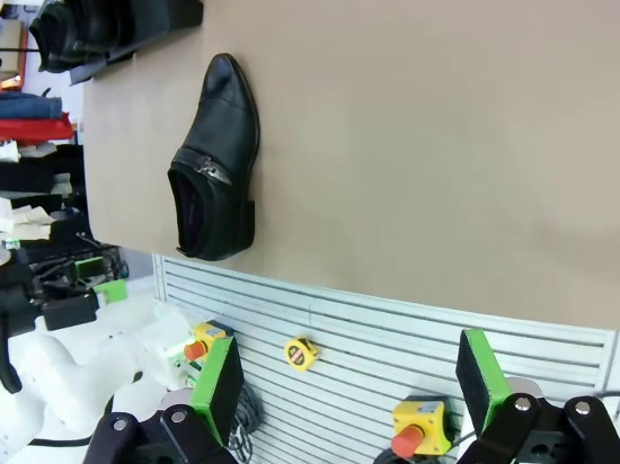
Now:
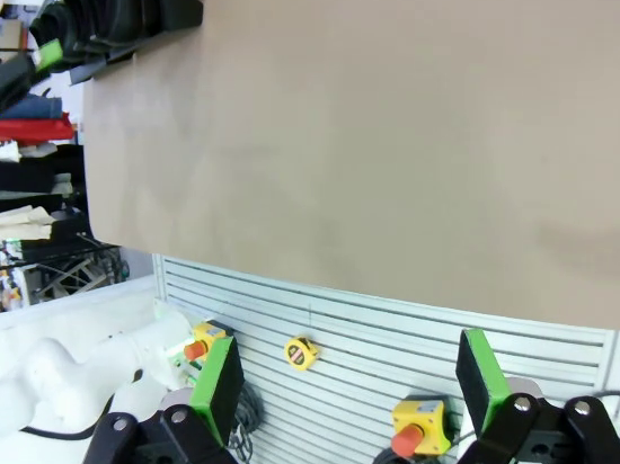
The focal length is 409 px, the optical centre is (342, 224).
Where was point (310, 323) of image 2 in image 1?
[310, 324]
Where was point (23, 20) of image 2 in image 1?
[23, 20]
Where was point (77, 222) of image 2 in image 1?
[76, 222]
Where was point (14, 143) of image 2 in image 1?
[13, 143]
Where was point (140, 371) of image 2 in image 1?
[140, 371]
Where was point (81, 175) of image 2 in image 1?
[81, 175]
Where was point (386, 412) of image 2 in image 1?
[386, 413]
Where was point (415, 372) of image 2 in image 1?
[415, 372]
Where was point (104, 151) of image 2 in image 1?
[104, 151]
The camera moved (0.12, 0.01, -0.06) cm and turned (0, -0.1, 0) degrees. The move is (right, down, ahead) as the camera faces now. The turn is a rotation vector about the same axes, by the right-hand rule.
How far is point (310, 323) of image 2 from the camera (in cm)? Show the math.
In image 1: (310, 324)
Lens distortion: small
Without the rotation = (310, 324) rotated by (0, 0.1, 0) degrees = (311, 324)
Shift in x = 311 - 310 = 1 px, too small to triangulate
Estimated depth ≈ 70.9 cm
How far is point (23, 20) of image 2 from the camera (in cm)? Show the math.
In image 1: (23, 20)
Lens distortion: too large to triangulate
Estimated depth ≈ 380.4 cm
